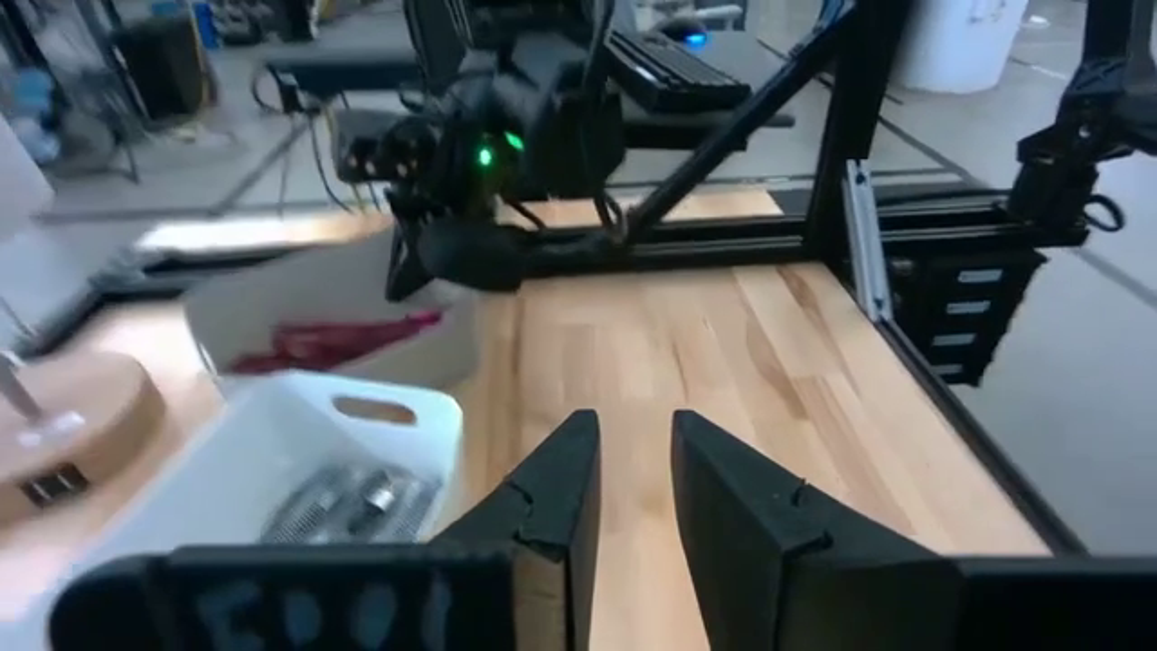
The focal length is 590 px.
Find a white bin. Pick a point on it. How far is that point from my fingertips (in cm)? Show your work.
Where the fingertips would meet: at (638, 433), depth ≈ 11.0 cm
White bin: at (319, 286), depth ≈ 49.9 cm
Ahead = object depth - fingertip depth = 49.9 - 11.0 = 38.9 cm
Right of the fingertips ≈ -23.7 cm
Down from the fingertips ≈ -5.7 cm
Total distance = √(ahead² + right² + down²) = √(38.9² + (-23.7)² + (-5.7)²) = 45.9 cm
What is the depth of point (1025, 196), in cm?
59.2
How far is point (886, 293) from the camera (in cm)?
52.4
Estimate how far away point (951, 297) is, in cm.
62.5
